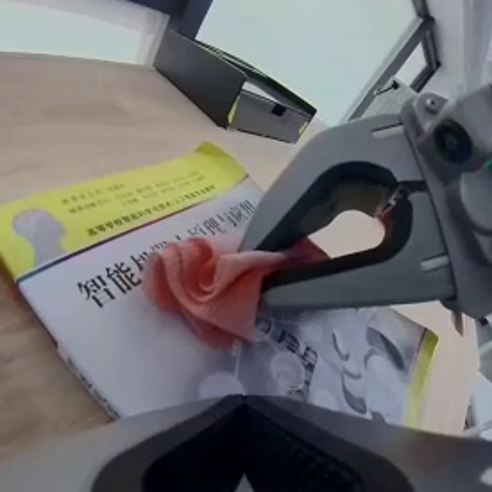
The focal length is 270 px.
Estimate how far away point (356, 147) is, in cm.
11.8
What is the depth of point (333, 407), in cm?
13.2
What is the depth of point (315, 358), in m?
0.15
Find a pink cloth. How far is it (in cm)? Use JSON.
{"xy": [203, 281], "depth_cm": 12.2}
